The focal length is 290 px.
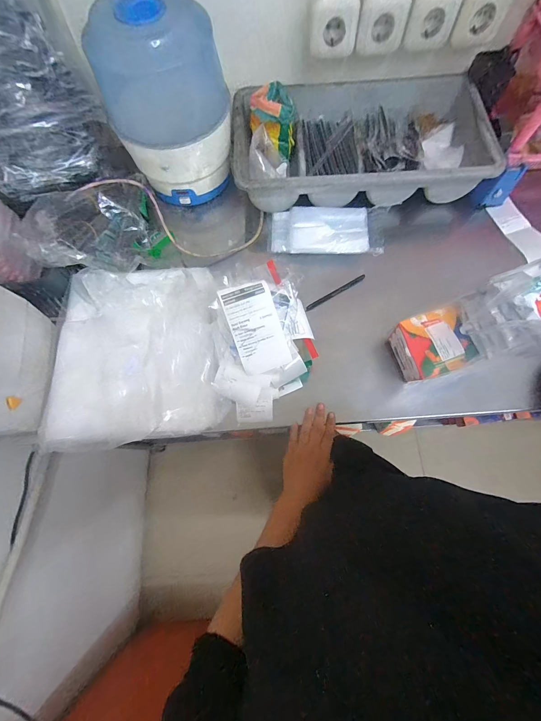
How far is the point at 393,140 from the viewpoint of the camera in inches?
22.44

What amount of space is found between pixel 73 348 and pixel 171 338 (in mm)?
197

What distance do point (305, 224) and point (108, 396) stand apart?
48.3 centimetres

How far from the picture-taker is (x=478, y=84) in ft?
2.013

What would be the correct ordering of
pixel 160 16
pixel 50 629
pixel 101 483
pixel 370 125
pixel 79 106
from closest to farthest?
pixel 160 16, pixel 79 106, pixel 370 125, pixel 50 629, pixel 101 483

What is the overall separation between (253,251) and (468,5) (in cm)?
52.4

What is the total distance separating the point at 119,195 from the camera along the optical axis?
1.876ft

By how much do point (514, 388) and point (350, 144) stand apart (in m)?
0.565

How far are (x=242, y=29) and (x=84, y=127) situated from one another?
0.338 metres

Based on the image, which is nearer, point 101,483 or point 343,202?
point 343,202

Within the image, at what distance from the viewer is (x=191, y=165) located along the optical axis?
0.558m

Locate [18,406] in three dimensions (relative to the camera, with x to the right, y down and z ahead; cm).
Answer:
(-38.2, 6.9, 44.3)

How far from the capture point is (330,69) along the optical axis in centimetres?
57.6

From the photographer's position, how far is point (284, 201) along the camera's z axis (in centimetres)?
59.7

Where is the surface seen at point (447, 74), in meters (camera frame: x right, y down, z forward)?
(0.352, -0.568, 0.588)

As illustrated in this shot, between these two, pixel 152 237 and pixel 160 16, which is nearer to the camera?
pixel 160 16

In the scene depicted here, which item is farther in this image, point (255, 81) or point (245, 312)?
point (255, 81)

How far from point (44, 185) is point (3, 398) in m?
0.392

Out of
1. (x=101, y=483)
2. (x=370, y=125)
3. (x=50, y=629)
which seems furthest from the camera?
(x=101, y=483)

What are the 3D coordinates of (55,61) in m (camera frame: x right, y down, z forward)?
(-0.325, -0.453, 0.451)

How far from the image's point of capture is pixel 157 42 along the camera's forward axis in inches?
17.18

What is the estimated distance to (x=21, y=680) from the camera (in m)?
0.614

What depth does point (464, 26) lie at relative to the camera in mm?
513
